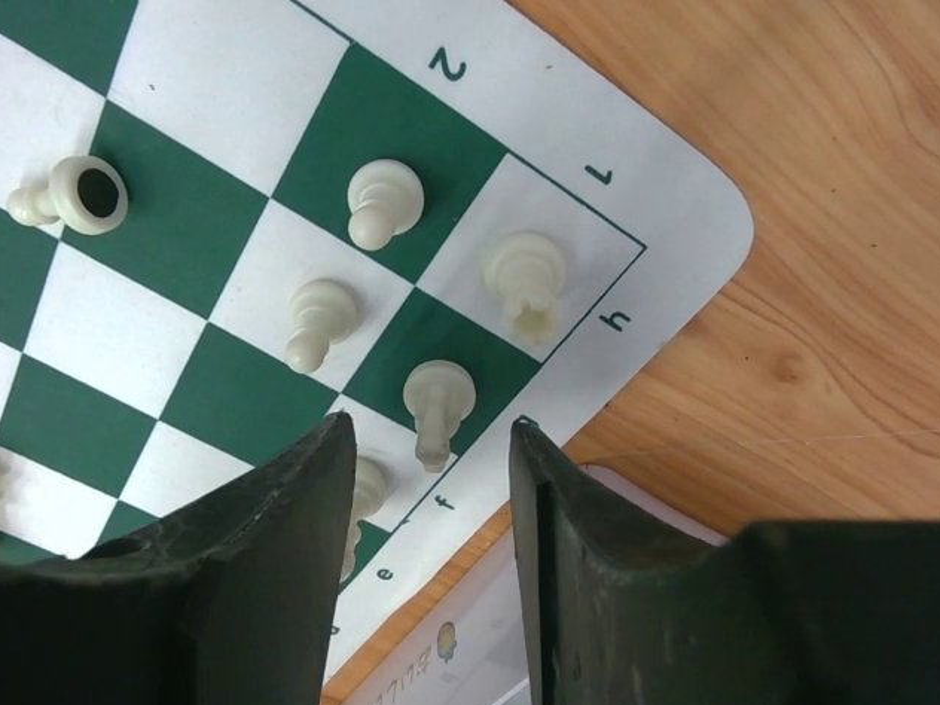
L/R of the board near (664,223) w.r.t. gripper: right
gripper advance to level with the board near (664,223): 2.8 cm
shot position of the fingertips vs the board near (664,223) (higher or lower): lower
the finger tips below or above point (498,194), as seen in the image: below
